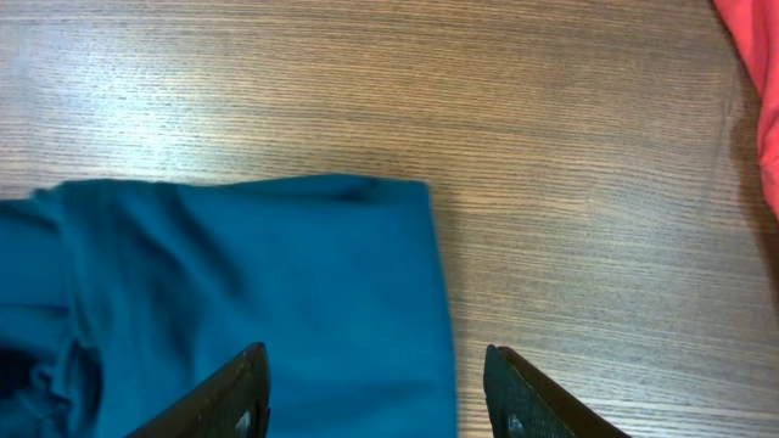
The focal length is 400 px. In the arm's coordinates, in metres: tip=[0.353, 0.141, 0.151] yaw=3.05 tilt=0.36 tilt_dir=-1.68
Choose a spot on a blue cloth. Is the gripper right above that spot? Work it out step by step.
Blue cloth: at (161, 274)
Going straight down, the gripper lands at: (385, 258)
Error right in the picture ≈ -0.140 m
Error up in the picture ≈ -0.012 m
Picture right, in the arm's axes = (cos(yaw), sin(yaw)) = (cos(3.05), sin(3.05)) = (-0.996, 0.091)
Picture up, in the arm's axes = (-sin(yaw), cos(yaw)) = (-0.091, -0.996)
Move = error right × picture right + error up × picture up = -0.140 × (-0.996, 0.091) + (-0.012) × (-0.091, -0.996) = (0.141, -0.001) m
New position = tip + move = (0.353, 0.141) + (0.141, -0.001) = (0.494, 0.140) m
Length of the move = √(0.141² + (-0.001)²) = 0.141 m
Lined up (within 0.02 m)? 0.141 ≥ 0.02, so no
